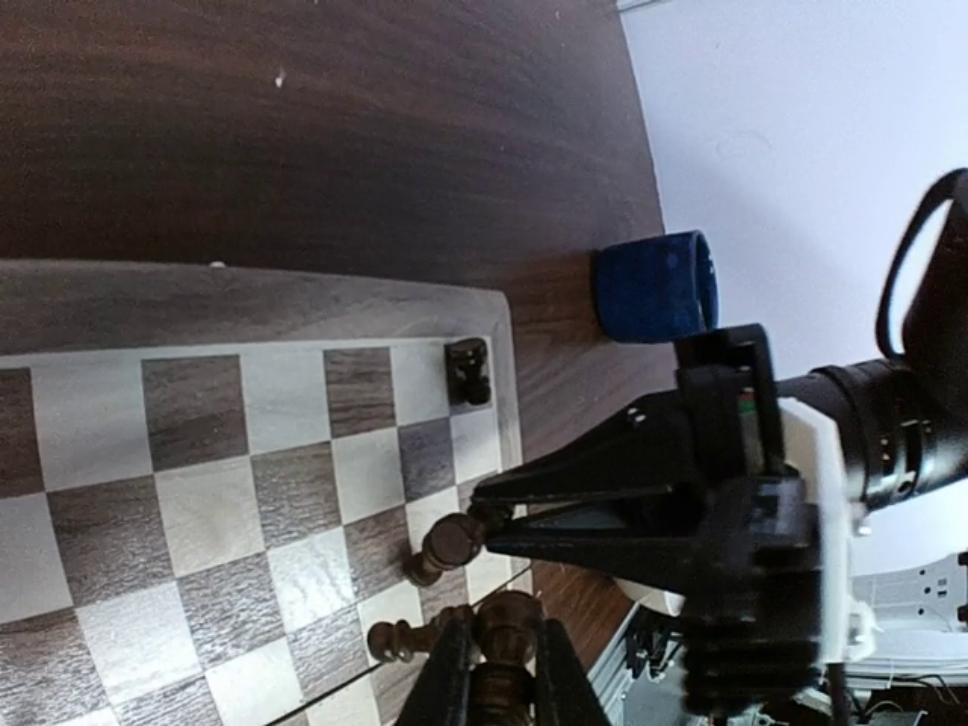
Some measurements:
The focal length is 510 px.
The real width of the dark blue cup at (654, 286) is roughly 3.2 inches.
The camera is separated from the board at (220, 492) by 5.0 inches.
